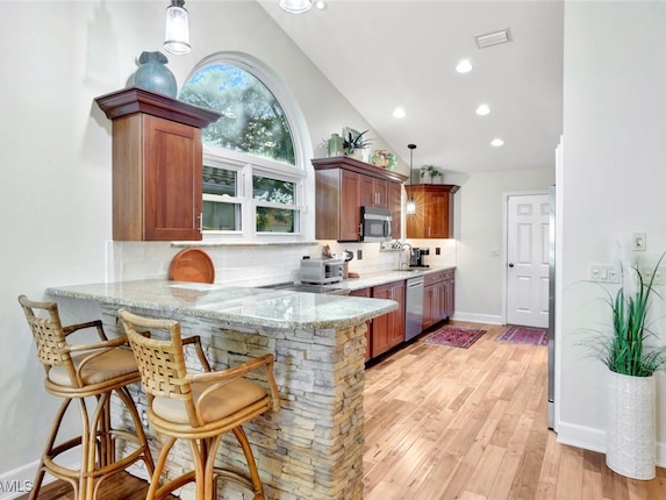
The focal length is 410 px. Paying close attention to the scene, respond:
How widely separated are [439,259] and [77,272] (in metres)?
5.59

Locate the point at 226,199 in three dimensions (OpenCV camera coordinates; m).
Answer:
(-0.93, -0.44, 3.53)

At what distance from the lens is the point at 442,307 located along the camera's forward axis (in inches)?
248

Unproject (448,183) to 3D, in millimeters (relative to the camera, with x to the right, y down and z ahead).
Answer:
(1893, -1100, 6818)

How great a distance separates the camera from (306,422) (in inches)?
68.0

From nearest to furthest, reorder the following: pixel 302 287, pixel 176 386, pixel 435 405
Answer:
pixel 176 386, pixel 435 405, pixel 302 287

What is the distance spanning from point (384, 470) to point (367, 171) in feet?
11.1

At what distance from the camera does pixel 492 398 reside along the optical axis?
3516 millimetres

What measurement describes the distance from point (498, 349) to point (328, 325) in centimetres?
422

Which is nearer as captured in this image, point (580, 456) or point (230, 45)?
point (580, 456)

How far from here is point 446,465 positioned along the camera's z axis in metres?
2.46

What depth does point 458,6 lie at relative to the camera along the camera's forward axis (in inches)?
135

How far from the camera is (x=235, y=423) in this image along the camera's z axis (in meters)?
1.57

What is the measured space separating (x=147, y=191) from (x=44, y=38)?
983 mm

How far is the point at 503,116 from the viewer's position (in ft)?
16.1

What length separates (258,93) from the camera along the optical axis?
3.95 m

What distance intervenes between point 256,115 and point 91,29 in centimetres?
165

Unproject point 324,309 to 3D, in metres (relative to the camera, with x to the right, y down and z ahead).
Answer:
(-0.03, 0.25, 1.69)

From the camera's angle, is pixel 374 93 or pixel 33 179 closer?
pixel 33 179

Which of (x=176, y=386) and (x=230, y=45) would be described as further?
(x=230, y=45)

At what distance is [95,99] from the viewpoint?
2.45 metres

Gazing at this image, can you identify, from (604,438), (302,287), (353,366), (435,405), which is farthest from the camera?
(302,287)

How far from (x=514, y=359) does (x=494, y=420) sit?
1.74 metres
